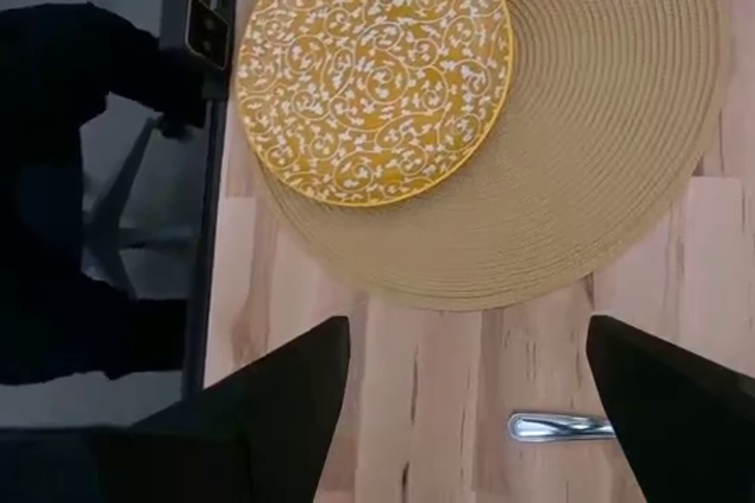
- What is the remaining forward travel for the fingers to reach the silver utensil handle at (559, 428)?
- 157 mm
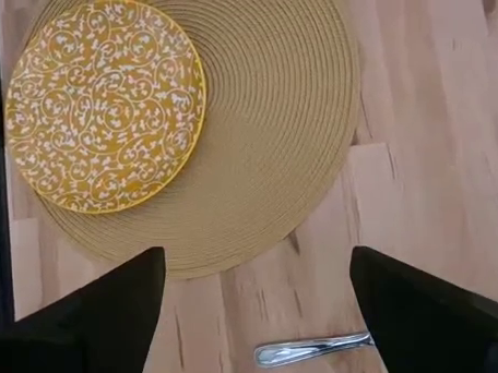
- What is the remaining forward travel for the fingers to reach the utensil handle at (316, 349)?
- 153 mm
